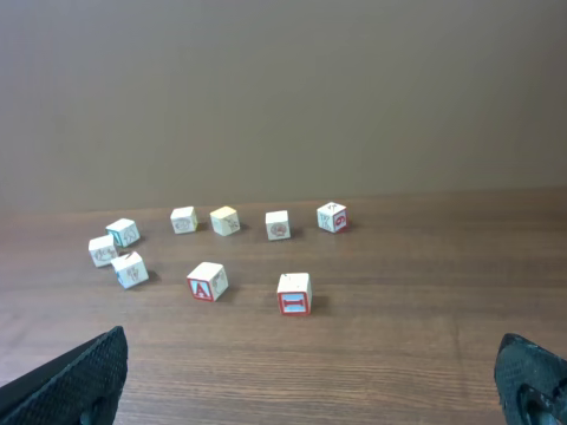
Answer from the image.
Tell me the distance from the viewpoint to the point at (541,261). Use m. ~0.395 m
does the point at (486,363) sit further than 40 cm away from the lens Nope
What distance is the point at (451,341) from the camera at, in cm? ~31.9 cm
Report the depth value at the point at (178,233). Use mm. ~589 mm
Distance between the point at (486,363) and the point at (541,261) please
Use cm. ~17.1 cm
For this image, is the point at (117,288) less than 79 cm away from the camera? Yep
